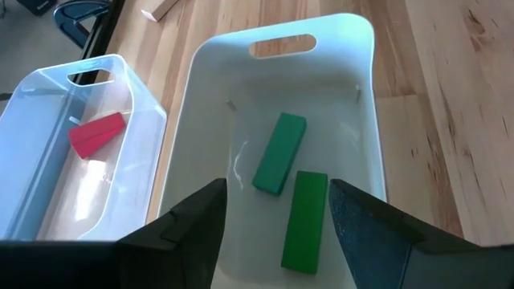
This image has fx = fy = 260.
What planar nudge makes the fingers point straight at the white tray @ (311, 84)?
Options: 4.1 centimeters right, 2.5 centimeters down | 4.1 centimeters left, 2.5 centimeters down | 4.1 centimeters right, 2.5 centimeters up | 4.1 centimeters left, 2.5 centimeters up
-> 4.1 centimeters right, 2.5 centimeters up
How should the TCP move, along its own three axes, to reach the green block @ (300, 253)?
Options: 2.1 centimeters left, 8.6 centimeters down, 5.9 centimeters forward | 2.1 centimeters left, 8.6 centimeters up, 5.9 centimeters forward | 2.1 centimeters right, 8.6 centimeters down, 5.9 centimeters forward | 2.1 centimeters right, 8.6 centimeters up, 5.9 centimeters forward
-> 2.1 centimeters right, 8.6 centimeters down, 5.9 centimeters forward
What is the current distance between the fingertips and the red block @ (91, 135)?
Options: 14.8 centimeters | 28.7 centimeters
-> 28.7 centimeters
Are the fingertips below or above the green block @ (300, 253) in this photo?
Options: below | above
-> above
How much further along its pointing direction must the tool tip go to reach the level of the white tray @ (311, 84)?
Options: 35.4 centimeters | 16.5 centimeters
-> 16.5 centimeters
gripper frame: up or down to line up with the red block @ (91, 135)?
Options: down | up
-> down
